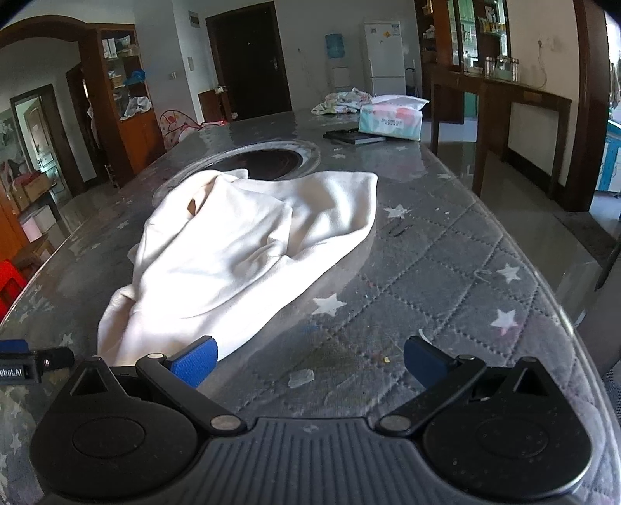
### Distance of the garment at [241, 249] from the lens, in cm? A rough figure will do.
25 centimeters

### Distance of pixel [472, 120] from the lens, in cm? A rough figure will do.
321 centimeters

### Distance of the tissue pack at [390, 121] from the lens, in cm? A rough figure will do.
47 centimeters

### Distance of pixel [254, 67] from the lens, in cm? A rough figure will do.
357 centimeters

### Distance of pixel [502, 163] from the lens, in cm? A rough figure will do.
203 centimeters

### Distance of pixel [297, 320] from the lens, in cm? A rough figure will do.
20 centimeters

